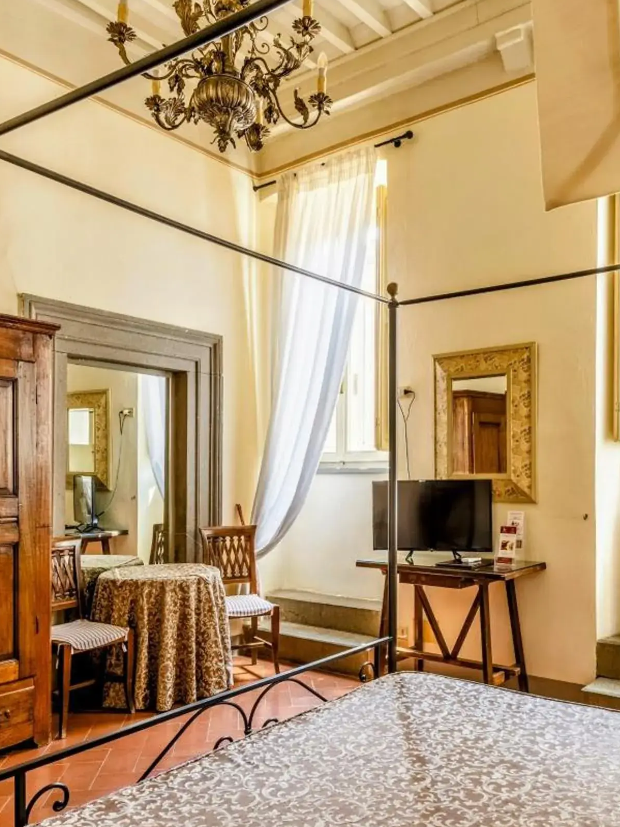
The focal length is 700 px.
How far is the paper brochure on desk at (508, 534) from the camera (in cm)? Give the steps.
Edges: (514, 510), (507, 564)
Real span: about 29.9 cm
Span in pixels = sqrt((514 - 507)^2 + (564 - 510)^2) = 54 px
Distance = focal length * real span / span in pixels = 700 * 29.9 / 54 = 387.6 cm
